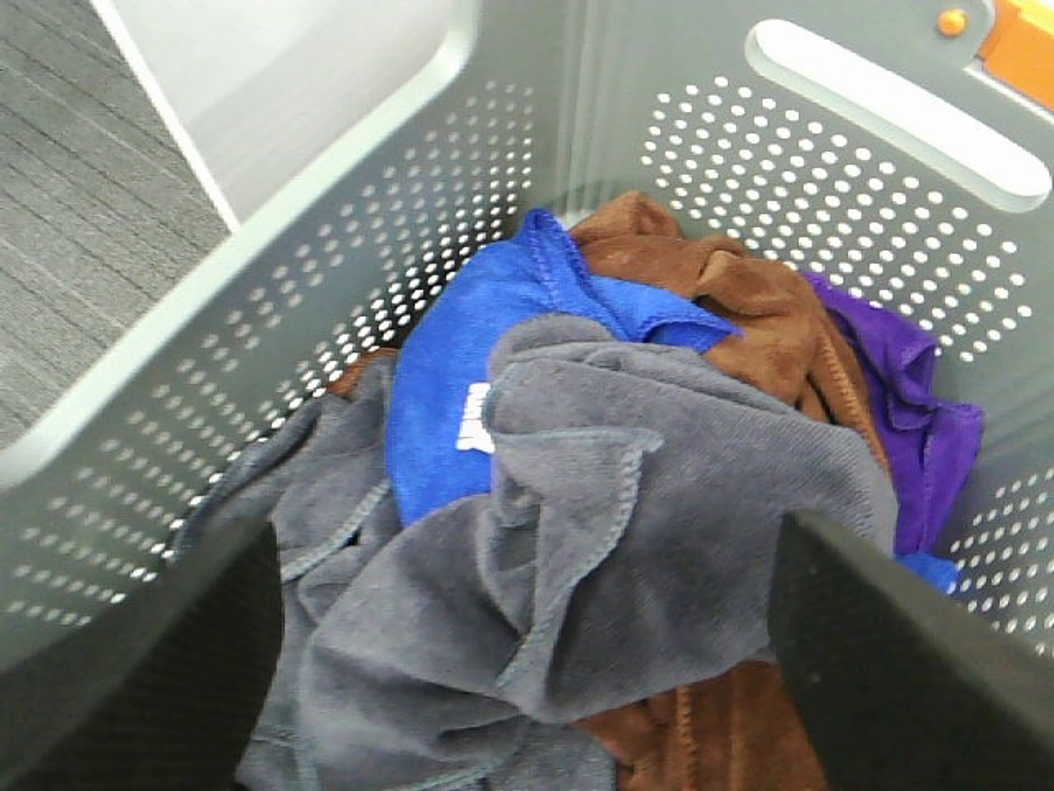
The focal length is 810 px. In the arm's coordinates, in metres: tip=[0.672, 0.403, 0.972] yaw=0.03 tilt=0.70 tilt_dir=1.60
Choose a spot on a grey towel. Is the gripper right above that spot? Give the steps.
Grey towel: at (659, 496)
Spot straight below the gripper: (509, 614)
Error right in the picture ≈ 0.047 m
Error up in the picture ≈ 0.037 m
Picture right, in the arm's axes = (cos(yaw), sin(yaw)) = (cos(0.03), sin(0.03)) = (1.000, 0.030)
Picture up, in the arm's axes = (-sin(yaw), cos(yaw)) = (-0.030, 1.000)
Move = error right × picture right + error up × picture up = 0.047 × (1.000, 0.030) + 0.037 × (-0.030, 1.000) = (0.046, 0.038) m
Target = tip + move = (0.672, 0.403) + (0.046, 0.038) = (0.718, 0.441) m
Length of the move = √(0.046² + 0.038²) = 0.060 m
Lined up (within 0.02 m)? 0.060 ≥ 0.02, so no
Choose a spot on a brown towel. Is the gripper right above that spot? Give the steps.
Brown towel: at (725, 289)
Spot straight below the gripper: (509, 614)
Error right in the picture ≈ 0.083 m
Error up in the picture ≈ 0.125 m
Picture right, in the arm's axes = (cos(yaw), sin(yaw)) = (cos(0.03), sin(0.03)) = (1.000, 0.030)
Picture up, in the arm's axes = (-sin(yaw), cos(yaw)) = (-0.030, 1.000)
Move = error right × picture right + error up × picture up = 0.083 × (1.000, 0.030) + 0.125 × (-0.030, 1.000) = (0.079, 0.127) m
Target = tip + move = (0.672, 0.403) + (0.079, 0.127) = (0.751, 0.530) m
Length of the move = √(0.079² + 0.127²) = 0.150 m
Lined up (within 0.02 m)? 0.150 ≥ 0.02, so no
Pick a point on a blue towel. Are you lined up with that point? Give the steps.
Blue towel: at (447, 365)
Spot straight below the gripper: (509, 614)
Error right in the picture ≈ -0.026 m
Error up in the picture ≈ 0.094 m
Picture right, in the arm's axes = (cos(yaw), sin(yaw)) = (cos(0.03), sin(0.03)) = (1.000, 0.030)
Picture up, in the arm's axes = (-sin(yaw), cos(yaw)) = (-0.030, 1.000)
Move = error right × picture right + error up × picture up = -0.026 × (1.000, 0.030) + 0.094 × (-0.030, 1.000) = (-0.029, 0.093) m
Target = tip + move = (0.672, 0.403) + (-0.029, 0.093) = (0.643, 0.496) m
Length of the move = √((-0.029)² + 0.093²) = 0.097 m
Lined up (within 0.02 m)? 0.097 ≥ 0.02, so no
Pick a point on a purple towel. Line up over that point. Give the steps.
Purple towel: at (898, 379)
Spot straight below the gripper: (509, 614)
Error right in the picture ≈ 0.164 m
Error up in the picture ≈ 0.100 m
Picture right, in the arm's axes = (cos(yaw), sin(yaw)) = (cos(0.03), sin(0.03)) = (1.000, 0.030)
Picture up, in the arm's axes = (-sin(yaw), cos(yaw)) = (-0.030, 1.000)
Move = error right × picture right + error up × picture up = 0.164 × (1.000, 0.030) + 0.100 × (-0.030, 1.000) = (0.161, 0.105) m
Target = tip + move = (0.672, 0.403) + (0.161, 0.105) = (0.833, 0.508) m
Length of the move = √(0.161² + 0.105²) = 0.192 m
Lined up to begin with (within 0.02 m)? 0.192 ≥ 0.02, so no
